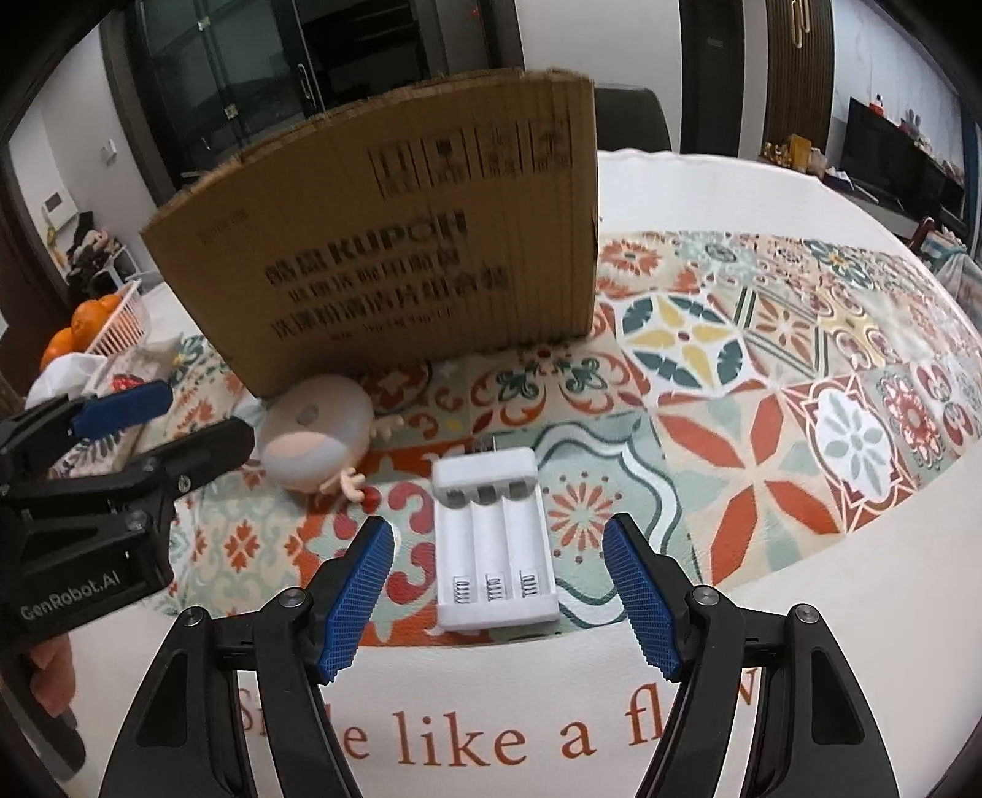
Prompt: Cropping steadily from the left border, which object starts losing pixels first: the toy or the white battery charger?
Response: The toy

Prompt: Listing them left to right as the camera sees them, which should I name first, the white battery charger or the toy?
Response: The toy

